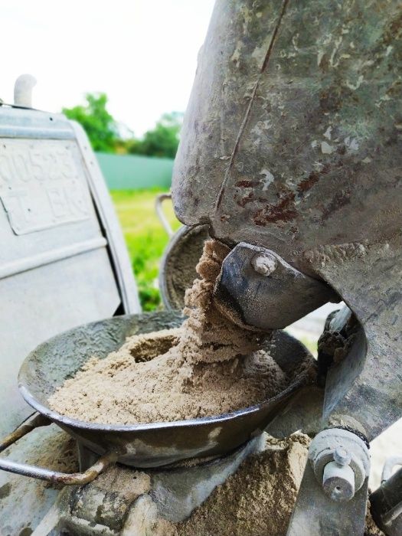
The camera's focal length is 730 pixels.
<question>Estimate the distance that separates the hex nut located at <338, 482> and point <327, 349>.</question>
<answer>About 24.2 centimeters</answer>
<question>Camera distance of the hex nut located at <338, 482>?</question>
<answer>About 86.6 centimeters</answer>
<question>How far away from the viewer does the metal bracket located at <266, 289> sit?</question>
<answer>About 92.7 centimeters</answer>
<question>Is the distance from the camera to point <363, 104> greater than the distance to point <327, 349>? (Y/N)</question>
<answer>N</answer>
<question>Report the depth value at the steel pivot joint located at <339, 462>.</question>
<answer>About 87.0 centimeters</answer>
